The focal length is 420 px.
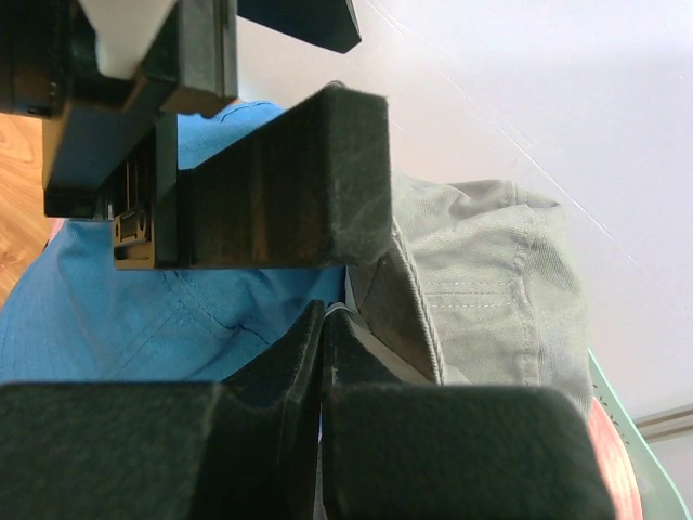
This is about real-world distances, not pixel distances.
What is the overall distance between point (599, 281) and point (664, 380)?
0.215 m

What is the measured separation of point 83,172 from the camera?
92 millimetres

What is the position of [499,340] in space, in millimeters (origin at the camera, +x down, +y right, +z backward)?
(35, 66, -177)

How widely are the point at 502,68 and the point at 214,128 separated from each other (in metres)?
0.470

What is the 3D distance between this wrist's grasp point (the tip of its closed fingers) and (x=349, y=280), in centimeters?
1.7

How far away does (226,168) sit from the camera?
0.247 feet

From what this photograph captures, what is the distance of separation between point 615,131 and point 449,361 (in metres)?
0.499

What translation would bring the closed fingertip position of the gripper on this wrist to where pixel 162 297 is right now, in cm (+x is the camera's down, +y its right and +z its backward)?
(-0.3, -6.7, -2.1)

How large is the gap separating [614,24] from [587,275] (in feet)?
1.110

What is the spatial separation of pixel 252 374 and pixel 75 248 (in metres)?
0.145

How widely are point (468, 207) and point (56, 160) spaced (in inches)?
6.56

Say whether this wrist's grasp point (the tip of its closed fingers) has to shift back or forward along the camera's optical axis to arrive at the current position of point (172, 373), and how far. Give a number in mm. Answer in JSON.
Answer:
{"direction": "forward", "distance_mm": 26}

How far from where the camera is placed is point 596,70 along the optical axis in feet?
1.632

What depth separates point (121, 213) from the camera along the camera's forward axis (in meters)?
0.120

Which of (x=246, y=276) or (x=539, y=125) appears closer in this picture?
(x=246, y=276)

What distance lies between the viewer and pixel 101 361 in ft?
0.610

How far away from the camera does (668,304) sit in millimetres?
607

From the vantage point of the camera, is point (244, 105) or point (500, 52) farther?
point (500, 52)

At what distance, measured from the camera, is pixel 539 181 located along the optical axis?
1.931 feet

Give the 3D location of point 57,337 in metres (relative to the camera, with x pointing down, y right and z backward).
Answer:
(0.039, -0.138, -0.201)

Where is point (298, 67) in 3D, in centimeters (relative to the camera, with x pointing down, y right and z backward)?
(-28.9, -6.9, -64.0)

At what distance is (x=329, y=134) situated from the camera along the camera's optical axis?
50 millimetres

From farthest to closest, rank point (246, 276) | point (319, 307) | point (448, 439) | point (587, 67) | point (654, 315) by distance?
point (654, 315)
point (587, 67)
point (246, 276)
point (319, 307)
point (448, 439)

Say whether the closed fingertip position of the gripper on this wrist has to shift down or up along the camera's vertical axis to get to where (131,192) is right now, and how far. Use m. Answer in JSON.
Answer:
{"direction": "up", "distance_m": 0.037}

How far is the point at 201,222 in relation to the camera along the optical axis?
86mm

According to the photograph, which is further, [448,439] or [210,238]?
[210,238]

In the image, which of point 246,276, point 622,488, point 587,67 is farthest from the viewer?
point 587,67
